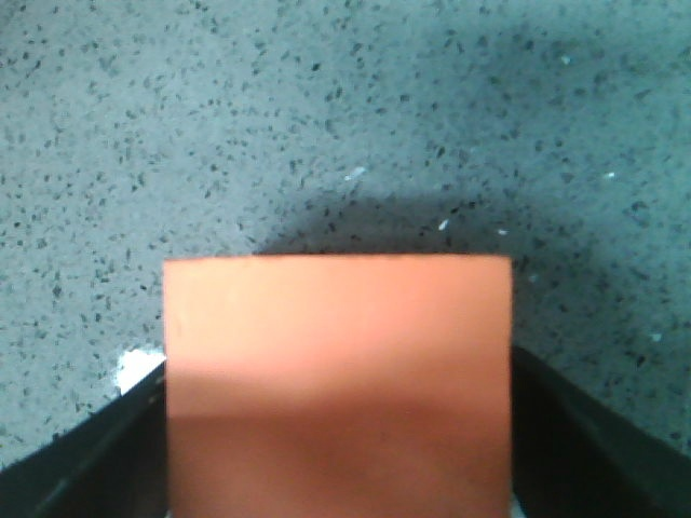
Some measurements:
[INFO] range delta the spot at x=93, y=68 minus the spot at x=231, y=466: 0.067 m.
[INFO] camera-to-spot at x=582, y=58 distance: 0.145 m.
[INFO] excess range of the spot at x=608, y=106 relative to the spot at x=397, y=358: 0.057 m.
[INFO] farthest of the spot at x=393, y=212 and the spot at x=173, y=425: The spot at x=393, y=212.
